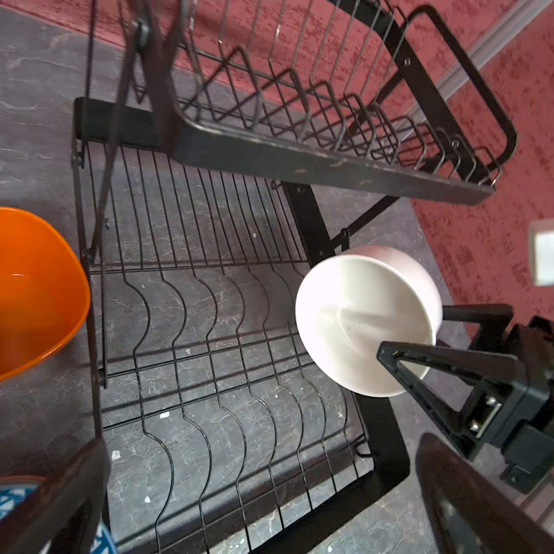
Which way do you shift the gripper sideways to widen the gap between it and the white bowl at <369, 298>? Left
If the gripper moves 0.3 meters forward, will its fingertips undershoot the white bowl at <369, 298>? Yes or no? No
